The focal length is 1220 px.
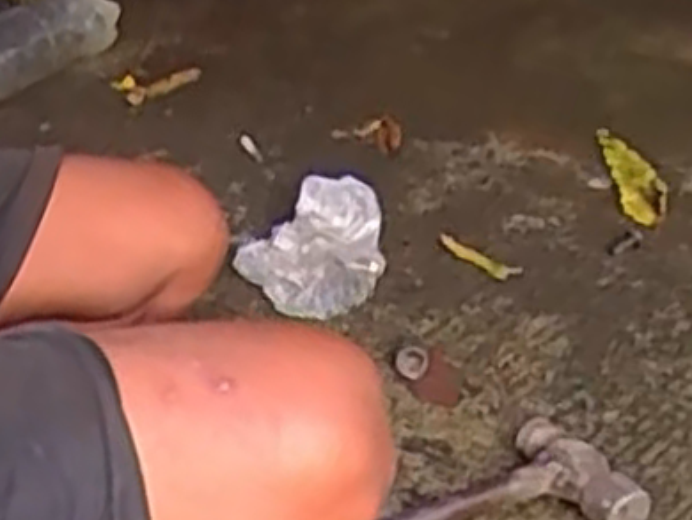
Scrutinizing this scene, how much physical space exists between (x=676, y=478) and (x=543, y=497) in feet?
0.347

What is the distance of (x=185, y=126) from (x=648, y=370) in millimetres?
656

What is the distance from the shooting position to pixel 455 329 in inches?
42.37

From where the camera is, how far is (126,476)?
0.509 metres

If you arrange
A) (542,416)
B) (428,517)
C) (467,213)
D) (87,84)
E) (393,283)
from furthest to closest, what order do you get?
(87,84)
(467,213)
(393,283)
(542,416)
(428,517)

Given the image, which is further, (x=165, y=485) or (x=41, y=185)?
(x=41, y=185)

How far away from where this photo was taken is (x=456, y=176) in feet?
4.311

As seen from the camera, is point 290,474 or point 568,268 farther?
point 568,268

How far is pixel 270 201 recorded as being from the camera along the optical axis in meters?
1.288

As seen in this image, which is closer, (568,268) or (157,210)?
(157,210)

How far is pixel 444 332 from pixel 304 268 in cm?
14.5

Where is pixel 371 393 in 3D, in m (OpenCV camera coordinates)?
(0.012, 0.061, 0.559)

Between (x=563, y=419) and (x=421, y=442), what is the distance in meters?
0.119

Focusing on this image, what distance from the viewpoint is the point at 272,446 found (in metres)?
0.527

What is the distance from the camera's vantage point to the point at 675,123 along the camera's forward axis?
4.970 feet

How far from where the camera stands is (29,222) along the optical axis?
0.817 meters

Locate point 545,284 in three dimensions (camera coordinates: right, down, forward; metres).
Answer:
(0.184, 0.023, 1.149)

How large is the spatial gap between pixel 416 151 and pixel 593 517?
1.971ft

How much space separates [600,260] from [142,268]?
1.636 feet

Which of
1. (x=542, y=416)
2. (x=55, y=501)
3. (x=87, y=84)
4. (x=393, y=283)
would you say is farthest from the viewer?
(x=87, y=84)

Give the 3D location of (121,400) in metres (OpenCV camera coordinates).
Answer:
(-0.097, 0.061, 0.522)

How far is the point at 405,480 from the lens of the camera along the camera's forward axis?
915 millimetres

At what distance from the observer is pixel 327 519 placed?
0.540 meters
